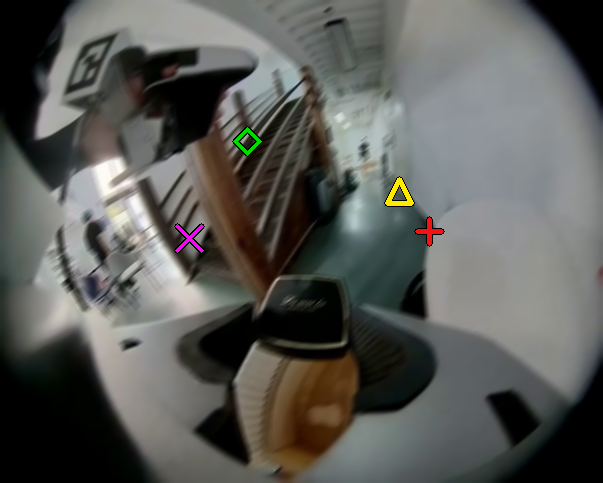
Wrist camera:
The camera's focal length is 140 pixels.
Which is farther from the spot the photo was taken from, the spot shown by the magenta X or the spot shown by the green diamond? The spot shown by the magenta X
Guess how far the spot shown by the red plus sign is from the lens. About 1.29 metres
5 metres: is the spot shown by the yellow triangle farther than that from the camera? Nope
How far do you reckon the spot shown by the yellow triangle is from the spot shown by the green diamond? About 2.94 metres
